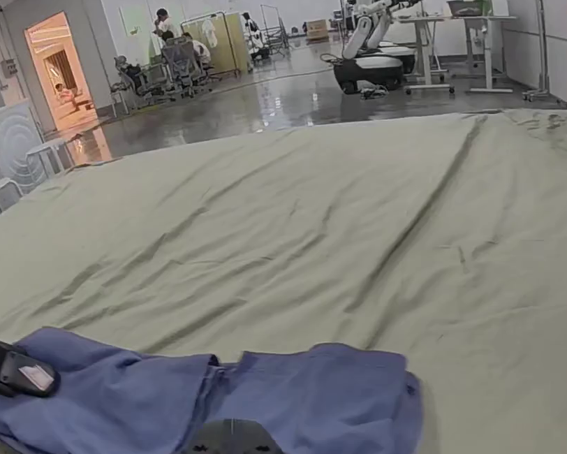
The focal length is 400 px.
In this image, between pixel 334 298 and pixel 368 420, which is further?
pixel 334 298

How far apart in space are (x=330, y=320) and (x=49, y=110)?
8640 mm

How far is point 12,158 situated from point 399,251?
2991 millimetres

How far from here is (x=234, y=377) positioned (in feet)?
1.124

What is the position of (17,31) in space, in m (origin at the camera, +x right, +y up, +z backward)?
(-5.276, 4.214, -6.322)

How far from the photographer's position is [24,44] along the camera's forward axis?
646.6 centimetres

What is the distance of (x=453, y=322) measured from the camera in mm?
399

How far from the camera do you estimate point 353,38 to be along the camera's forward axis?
12.643ft

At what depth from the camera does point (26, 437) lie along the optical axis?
0.903 ft

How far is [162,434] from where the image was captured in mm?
290

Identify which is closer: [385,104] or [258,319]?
[258,319]

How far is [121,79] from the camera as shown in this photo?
6498 millimetres

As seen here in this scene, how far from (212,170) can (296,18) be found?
759.5 centimetres

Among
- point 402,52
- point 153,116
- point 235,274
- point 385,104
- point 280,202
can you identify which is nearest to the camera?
point 235,274

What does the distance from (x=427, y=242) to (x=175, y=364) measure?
1.235ft

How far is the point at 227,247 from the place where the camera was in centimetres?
61.8

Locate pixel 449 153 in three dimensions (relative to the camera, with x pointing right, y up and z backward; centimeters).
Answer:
(37.5, 16.9, -84.8)

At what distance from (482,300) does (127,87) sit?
23.572 ft

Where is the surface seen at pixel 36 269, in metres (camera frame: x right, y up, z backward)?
(-0.486, -0.078, -0.680)

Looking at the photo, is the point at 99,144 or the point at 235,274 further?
the point at 99,144

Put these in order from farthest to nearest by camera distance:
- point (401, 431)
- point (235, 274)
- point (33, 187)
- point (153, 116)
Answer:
1. point (153, 116)
2. point (33, 187)
3. point (235, 274)
4. point (401, 431)

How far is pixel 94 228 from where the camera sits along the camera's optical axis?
2.669 feet

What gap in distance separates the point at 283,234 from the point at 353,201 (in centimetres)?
15.2
